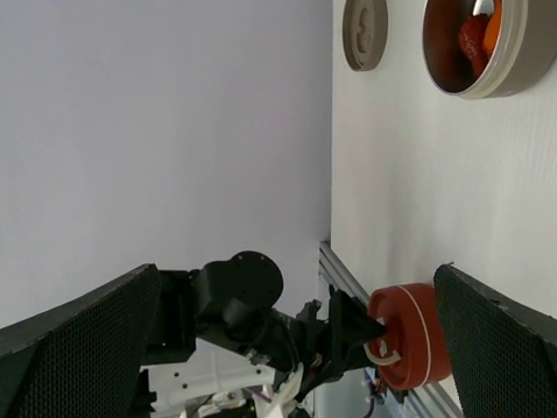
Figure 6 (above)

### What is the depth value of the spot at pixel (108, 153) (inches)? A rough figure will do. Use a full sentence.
The spot at pixel (108, 153) sits 33 inches from the camera.

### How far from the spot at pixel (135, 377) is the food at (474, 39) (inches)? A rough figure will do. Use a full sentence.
distance from the food at (474, 39) to the spot at pixel (135, 377) is roughly 15 inches

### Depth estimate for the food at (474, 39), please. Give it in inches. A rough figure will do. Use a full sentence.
The food at (474, 39) appears at a camera distance of 15 inches.

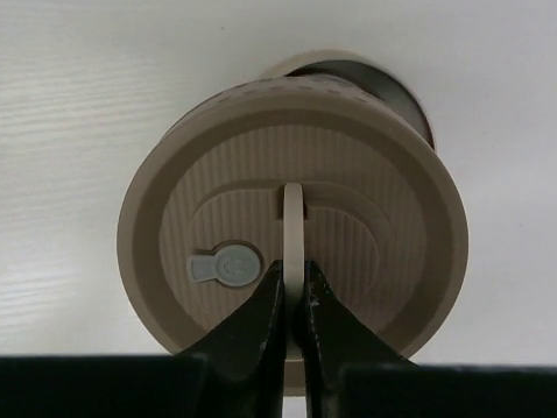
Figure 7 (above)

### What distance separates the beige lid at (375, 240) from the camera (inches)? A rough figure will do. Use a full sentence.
Judging by eye, the beige lid at (375, 240) is 6 inches from the camera.

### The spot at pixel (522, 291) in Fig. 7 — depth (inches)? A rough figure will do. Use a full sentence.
The spot at pixel (522, 291) in Fig. 7 sits 13 inches from the camera.

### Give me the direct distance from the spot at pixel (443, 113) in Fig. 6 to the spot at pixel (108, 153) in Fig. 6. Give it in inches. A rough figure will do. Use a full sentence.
The spot at pixel (108, 153) in Fig. 6 lies at a distance from the spot at pixel (443, 113) in Fig. 6 of about 24 inches.

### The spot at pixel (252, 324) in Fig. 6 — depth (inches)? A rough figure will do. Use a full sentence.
The camera sees the spot at pixel (252, 324) in Fig. 6 at a depth of 18 inches.

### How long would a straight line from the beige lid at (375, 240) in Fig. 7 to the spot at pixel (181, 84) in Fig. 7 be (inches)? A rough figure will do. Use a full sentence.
Taking depth into account, the beige lid at (375, 240) in Fig. 7 and the spot at pixel (181, 84) in Fig. 7 are 6 inches apart.

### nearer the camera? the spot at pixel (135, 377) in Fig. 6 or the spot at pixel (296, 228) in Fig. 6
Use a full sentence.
Looking at the spot at pixel (135, 377) in Fig. 6 and the spot at pixel (296, 228) in Fig. 6, the camera sits closer to the spot at pixel (135, 377) in Fig. 6.

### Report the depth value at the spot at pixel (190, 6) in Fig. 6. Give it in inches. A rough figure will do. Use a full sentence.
Judging by eye, the spot at pixel (190, 6) in Fig. 6 is 31 inches from the camera.

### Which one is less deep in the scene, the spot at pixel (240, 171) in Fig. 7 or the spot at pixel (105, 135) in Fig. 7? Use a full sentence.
Of the spot at pixel (240, 171) in Fig. 7 and the spot at pixel (105, 135) in Fig. 7, the one in front from the camera's view is the spot at pixel (240, 171) in Fig. 7.

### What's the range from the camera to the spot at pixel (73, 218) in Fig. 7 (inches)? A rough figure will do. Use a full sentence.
The spot at pixel (73, 218) in Fig. 7 sits 10 inches from the camera.

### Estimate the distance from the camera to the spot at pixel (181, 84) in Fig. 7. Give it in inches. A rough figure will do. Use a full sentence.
Judging by eye, the spot at pixel (181, 84) in Fig. 7 is 10 inches from the camera.

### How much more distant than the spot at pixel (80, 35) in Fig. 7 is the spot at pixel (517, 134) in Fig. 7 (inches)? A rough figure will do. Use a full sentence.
The depth offset of the spot at pixel (517, 134) in Fig. 7 relative to the spot at pixel (80, 35) in Fig. 7 is 2 inches.

